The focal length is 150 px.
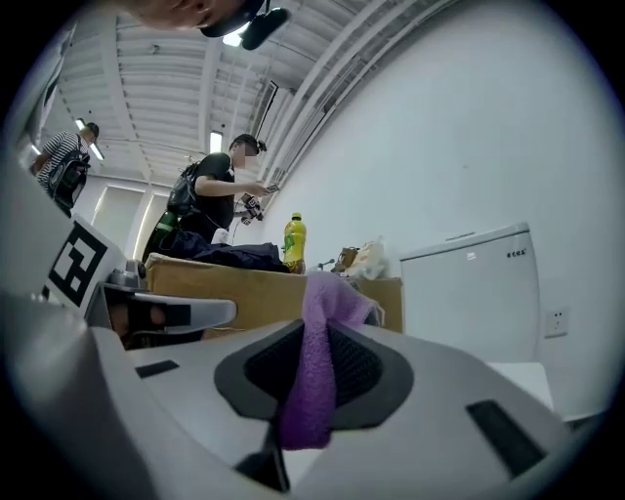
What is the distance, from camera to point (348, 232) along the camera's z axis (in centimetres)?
96.1

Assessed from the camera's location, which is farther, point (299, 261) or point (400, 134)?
point (400, 134)

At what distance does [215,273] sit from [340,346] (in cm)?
26.0

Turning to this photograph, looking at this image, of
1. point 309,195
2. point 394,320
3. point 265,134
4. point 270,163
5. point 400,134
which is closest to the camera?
point 394,320

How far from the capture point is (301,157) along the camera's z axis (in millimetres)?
1978

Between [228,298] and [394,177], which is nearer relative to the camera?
[228,298]

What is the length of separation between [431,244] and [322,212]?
0.92 meters

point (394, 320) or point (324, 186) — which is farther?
point (324, 186)

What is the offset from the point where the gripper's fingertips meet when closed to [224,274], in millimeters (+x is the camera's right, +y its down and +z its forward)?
(-166, -4, 148)

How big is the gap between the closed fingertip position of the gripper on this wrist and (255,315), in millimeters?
221

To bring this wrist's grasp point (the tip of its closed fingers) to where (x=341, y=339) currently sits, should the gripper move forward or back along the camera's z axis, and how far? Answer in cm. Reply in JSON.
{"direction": "back", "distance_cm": 2.1}

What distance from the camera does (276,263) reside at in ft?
1.12

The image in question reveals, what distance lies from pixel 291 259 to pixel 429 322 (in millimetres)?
407

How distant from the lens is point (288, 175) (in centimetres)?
234.6

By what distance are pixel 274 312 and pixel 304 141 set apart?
7.400ft

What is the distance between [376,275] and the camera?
49.7cm

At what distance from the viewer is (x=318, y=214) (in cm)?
132.9

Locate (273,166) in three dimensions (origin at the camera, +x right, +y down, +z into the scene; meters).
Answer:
(-0.692, -1.397, 2.252)

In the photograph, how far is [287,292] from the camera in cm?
31.8

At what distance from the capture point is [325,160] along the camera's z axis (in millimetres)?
1363

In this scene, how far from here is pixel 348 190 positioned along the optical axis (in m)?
1.02

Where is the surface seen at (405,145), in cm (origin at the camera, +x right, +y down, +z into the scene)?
(49.3, -56.3, 63.3)

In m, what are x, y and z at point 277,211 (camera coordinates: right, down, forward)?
(-0.664, -0.677, 2.548)

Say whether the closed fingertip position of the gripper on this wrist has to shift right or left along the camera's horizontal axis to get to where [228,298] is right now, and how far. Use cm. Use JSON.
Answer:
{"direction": "left", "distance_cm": 16.0}

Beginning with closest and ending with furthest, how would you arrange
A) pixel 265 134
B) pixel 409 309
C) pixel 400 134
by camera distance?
pixel 409 309
pixel 400 134
pixel 265 134

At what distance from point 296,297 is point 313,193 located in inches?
52.26

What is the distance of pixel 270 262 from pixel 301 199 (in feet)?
5.02
